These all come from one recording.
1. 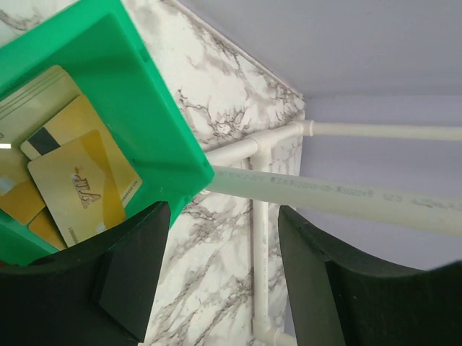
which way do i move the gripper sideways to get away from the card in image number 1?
Right
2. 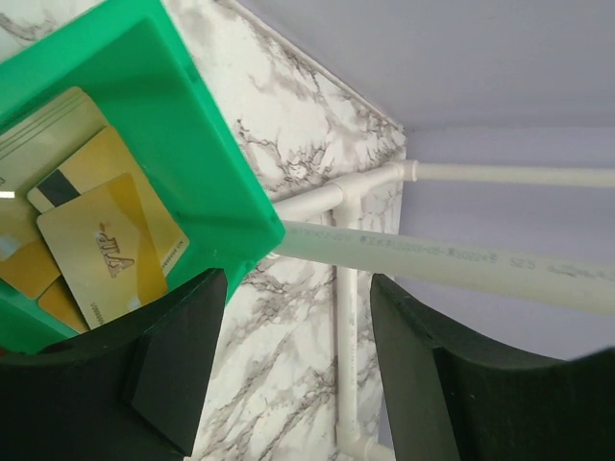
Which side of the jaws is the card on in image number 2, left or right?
Left
